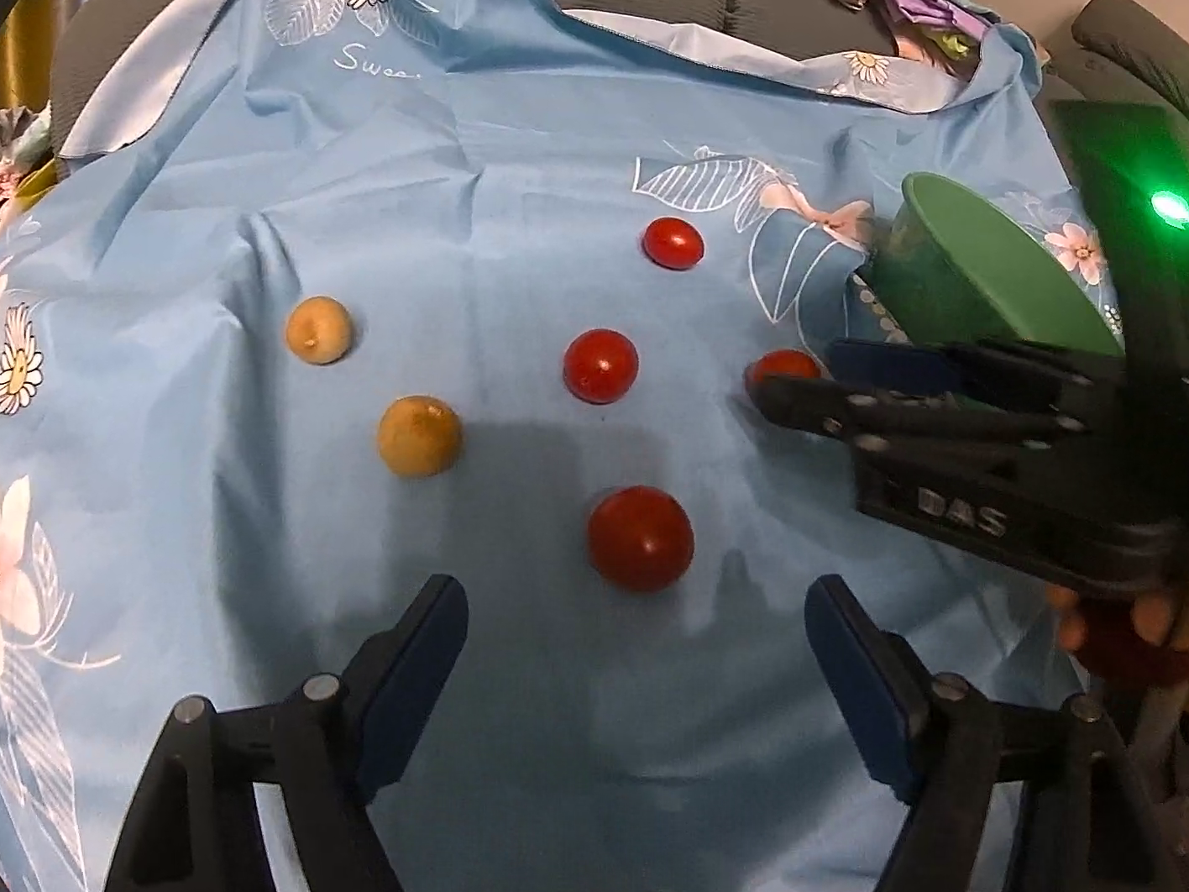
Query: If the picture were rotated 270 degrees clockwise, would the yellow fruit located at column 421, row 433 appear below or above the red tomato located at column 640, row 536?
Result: below
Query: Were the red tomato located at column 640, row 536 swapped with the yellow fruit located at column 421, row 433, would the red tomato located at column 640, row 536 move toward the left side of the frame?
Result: yes
